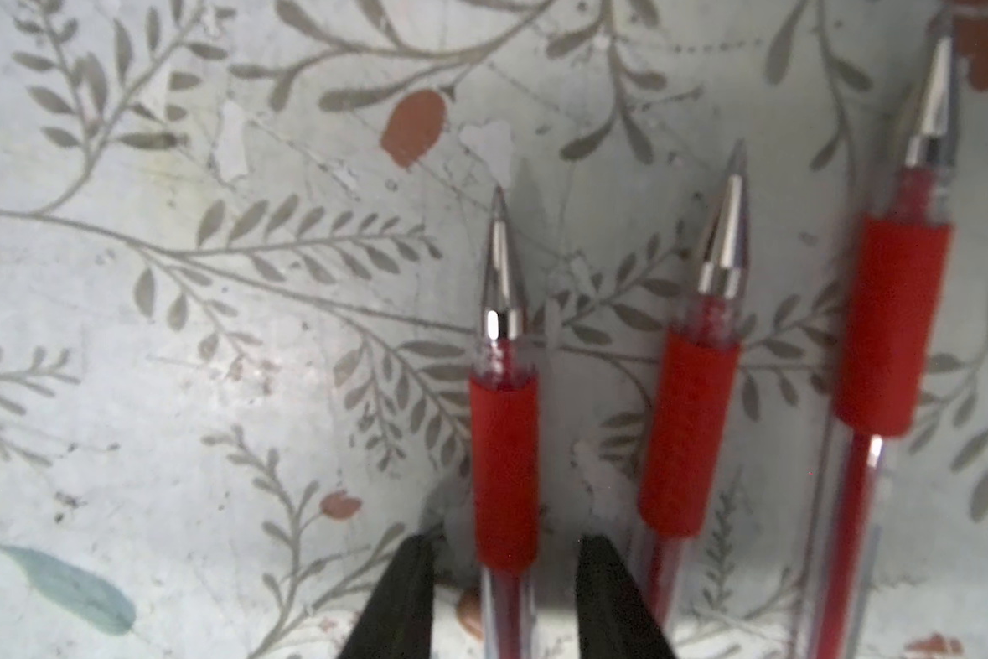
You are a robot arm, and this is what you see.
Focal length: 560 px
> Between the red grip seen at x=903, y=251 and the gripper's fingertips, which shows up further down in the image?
The gripper's fingertips are further down in the image.
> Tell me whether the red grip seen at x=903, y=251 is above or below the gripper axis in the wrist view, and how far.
Moving 54 millimeters up aligns it.
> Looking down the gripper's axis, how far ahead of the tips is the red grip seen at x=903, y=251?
6 millimeters forward.
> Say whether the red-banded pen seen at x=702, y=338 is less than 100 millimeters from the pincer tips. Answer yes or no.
yes
